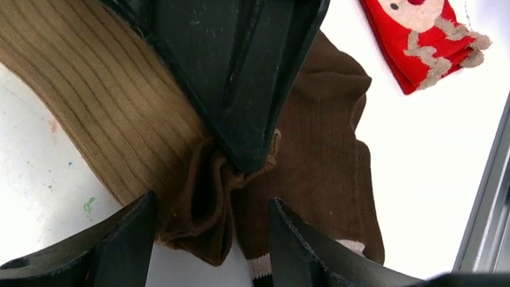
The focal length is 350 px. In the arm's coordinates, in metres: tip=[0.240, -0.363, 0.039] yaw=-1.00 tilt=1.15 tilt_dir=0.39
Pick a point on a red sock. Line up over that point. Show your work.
Red sock: pixel (426, 45)
Going straight down, the gripper lands at: (207, 205)
Offset right in the image ≈ 0.160 m
Offset up in the image ≈ 0.120 m
Image right, in the arm's axes = (cos(yaw), sin(yaw)) = (cos(-1.00), sin(-1.00)) = (0.540, -0.841)
Image up, in the arm's axes = (-sin(yaw), cos(yaw)) = (0.841, 0.540)
Move = offset right × image right + offset up × image up = 0.160 × (0.540, -0.841) + 0.120 × (0.841, 0.540) = (0.187, -0.070) m
New position = tip + move = (0.240, -0.363) + (0.187, -0.070) = (0.427, -0.433) m
Distance to move = √(0.187² + (-0.070)²) = 0.200 m
Lined up already (within 0.02 m)? 0.200 ≥ 0.02, so no
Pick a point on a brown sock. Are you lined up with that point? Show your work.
Brown sock: pixel (313, 178)
Going straight down, the gripper lands at: (207, 205)
Offset right in the image ≈ 0.066 m
Offset up in the image ≈ 0.019 m
Image right, in the arm's axes = (cos(yaw), sin(yaw)) = (cos(-1.00), sin(-1.00)) = (0.540, -0.841)
Image up, in the arm's axes = (-sin(yaw), cos(yaw)) = (0.841, 0.540)
Move = offset right × image right + offset up × image up = 0.066 × (0.540, -0.841) + 0.019 × (0.841, 0.540) = (0.052, -0.045) m
New position = tip + move = (0.240, -0.363) + (0.052, -0.045) = (0.292, -0.408) m
Distance to move = √(0.052² + (-0.045)²) = 0.069 m
Lined up (within 0.02 m)? 0.069 ≥ 0.02, so no
